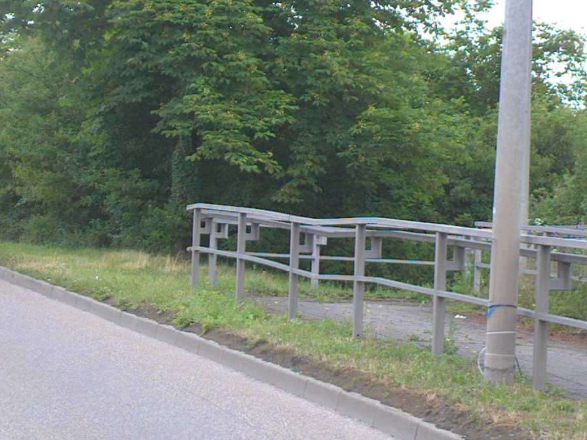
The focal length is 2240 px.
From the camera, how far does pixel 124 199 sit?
38.8 m

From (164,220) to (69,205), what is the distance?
20.9 ft

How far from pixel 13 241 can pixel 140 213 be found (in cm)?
402

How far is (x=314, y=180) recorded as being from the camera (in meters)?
34.4

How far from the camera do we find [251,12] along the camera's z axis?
110 ft

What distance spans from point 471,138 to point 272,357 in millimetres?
21055

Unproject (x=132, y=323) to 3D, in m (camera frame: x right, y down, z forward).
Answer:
(-1.72, 1.10, 23.86)

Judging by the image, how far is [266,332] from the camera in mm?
19410

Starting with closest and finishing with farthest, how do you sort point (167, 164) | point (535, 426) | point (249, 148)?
point (535, 426)
point (249, 148)
point (167, 164)

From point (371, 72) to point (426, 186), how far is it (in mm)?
4075

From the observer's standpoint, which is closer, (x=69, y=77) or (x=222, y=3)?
(x=222, y=3)

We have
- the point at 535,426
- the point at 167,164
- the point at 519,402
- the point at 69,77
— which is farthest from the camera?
the point at 69,77

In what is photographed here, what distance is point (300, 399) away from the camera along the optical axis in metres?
16.1

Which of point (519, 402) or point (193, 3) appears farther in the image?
point (193, 3)

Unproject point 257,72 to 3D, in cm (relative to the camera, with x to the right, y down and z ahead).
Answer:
(-54, -220, 3354)

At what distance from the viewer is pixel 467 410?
13.3 meters

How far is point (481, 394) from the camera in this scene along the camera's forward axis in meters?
13.9

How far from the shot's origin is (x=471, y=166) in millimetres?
38095

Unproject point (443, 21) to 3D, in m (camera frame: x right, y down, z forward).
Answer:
(2.41, -3.16, 36.09)

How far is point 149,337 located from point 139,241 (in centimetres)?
1621

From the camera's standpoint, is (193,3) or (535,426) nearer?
(535,426)

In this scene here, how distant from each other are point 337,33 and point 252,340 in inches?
604

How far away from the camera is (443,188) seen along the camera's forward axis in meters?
35.6
